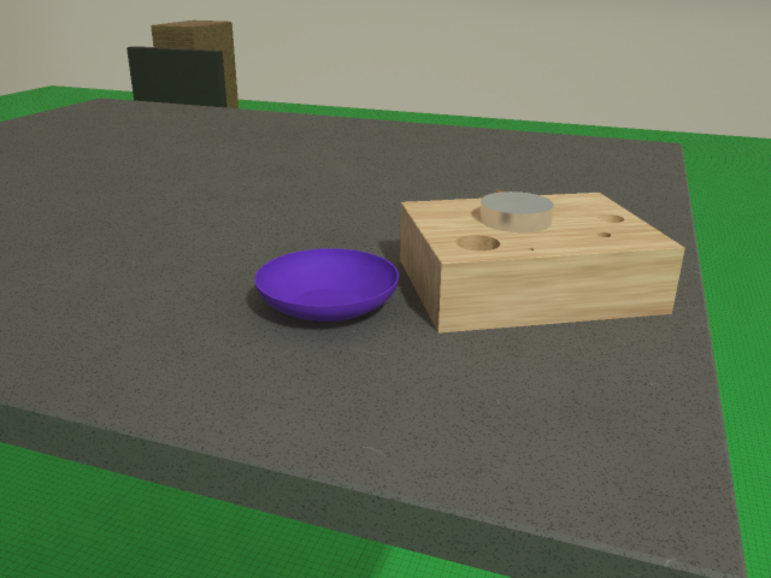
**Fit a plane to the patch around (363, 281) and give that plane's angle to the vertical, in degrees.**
58

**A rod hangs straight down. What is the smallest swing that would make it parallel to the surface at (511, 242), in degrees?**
90

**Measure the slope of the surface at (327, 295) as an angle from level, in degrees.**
0

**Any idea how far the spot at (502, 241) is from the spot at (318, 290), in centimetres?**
13

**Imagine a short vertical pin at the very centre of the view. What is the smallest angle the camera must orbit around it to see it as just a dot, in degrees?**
65

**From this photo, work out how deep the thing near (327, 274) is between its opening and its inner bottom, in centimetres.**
2

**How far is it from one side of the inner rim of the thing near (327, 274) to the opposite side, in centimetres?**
9

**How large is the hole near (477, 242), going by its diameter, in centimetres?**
3

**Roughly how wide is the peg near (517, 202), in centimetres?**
5

